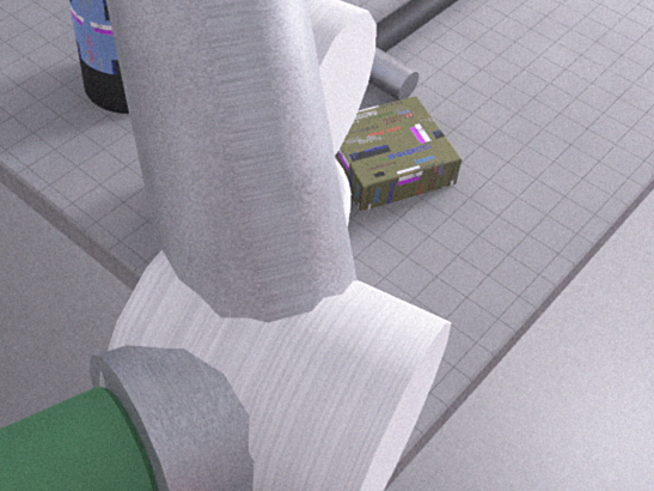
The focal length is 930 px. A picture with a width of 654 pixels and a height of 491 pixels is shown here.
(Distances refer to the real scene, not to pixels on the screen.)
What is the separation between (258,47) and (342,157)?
1.110 feet

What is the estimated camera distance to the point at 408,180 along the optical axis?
676 mm

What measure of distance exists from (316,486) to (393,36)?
1.686 ft

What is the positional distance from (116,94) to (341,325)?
419 mm

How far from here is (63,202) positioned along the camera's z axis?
66.8 centimetres

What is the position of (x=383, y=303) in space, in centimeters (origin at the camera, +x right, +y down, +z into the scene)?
(2.3, 2.3, 37.7)

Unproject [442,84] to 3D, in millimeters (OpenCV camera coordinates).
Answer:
(97, -134, 778)

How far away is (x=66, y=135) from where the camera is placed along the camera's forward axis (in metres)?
0.711

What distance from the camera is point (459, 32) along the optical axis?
82.3 centimetres

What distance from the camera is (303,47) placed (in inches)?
14.36

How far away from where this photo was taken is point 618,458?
1344 mm

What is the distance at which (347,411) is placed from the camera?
13.52 inches

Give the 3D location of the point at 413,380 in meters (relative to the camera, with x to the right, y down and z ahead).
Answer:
(0.033, 0.051, 0.354)

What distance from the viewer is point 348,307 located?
36.7 cm

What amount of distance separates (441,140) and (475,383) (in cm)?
18.7

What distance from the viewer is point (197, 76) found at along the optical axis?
1.134ft
